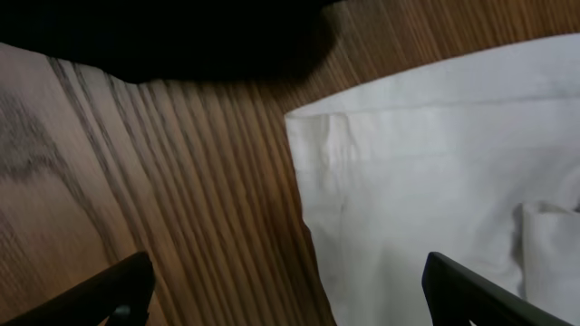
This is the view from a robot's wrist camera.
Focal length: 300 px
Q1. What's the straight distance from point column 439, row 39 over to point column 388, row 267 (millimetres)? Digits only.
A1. 121

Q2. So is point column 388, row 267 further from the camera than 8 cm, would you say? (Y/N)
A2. Y.

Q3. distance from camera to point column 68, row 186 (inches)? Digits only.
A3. 6.0

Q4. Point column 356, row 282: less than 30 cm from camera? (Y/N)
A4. Y.

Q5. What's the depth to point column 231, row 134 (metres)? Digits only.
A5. 0.149

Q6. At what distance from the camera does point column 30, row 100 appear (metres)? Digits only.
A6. 0.147

